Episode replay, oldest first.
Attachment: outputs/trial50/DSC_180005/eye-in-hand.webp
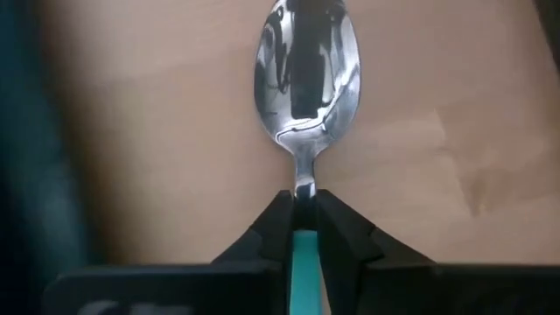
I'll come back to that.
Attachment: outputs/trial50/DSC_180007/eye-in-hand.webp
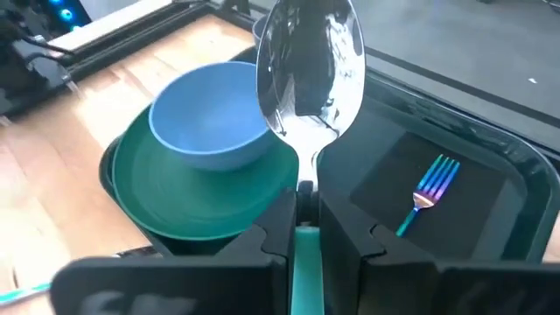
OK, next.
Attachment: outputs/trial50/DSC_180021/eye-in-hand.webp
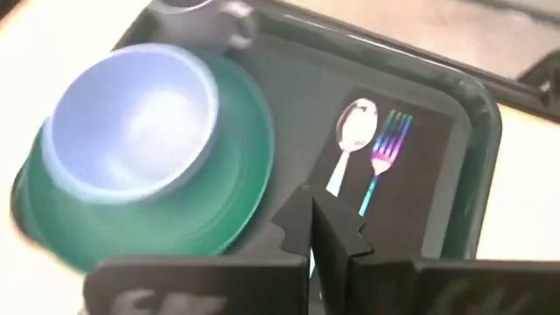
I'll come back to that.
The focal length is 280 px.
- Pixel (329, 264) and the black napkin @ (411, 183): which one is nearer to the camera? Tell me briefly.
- Pixel (329, 264) is nearer the lens.
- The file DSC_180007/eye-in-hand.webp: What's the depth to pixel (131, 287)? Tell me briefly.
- About 0.035 meters from the camera.
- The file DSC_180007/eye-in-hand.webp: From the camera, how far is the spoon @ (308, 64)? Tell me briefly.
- Somewhere near 0.105 meters.
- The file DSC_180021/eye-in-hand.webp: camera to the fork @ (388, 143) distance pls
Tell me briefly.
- It's about 0.316 meters away.
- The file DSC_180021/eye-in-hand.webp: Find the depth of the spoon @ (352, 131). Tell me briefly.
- Its depth is about 0.323 meters.
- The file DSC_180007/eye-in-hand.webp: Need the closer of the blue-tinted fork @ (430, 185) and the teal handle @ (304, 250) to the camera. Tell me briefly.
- The teal handle is in front.
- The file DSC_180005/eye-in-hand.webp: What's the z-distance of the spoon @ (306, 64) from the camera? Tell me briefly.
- Looks like 0.102 meters.
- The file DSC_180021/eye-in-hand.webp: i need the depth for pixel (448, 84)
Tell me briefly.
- It's 0.324 meters away.
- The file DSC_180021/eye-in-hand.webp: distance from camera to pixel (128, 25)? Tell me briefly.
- Maybe 0.389 meters.
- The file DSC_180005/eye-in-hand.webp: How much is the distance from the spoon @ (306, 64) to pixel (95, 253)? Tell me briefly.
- About 0.104 meters, straight-line.
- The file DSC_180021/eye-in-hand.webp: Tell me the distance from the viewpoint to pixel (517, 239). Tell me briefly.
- Roughly 0.278 meters.
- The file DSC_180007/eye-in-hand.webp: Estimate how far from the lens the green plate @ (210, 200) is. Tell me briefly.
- Maybe 0.328 meters.
